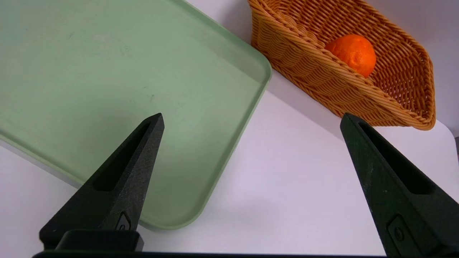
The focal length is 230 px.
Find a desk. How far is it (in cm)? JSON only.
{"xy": [287, 186], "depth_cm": 27.9}
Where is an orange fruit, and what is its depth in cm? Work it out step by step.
Pixel: (353, 53)
Edges: (338, 38), (375, 65)
Size in the image = √((375 − 338)² + (65 − 38)²) = 46 px
Actual size ≈ 6.3 cm
Distance = focal length × actual size ÷ size in the image = 230 × 6.3 ÷ 46 = 31.5 cm
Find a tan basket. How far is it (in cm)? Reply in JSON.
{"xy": [315, 82], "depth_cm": 33.1}
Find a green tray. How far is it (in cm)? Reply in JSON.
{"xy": [107, 71], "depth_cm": 25.5}
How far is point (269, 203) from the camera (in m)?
0.261
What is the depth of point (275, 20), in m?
0.262
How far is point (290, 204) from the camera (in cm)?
27.0
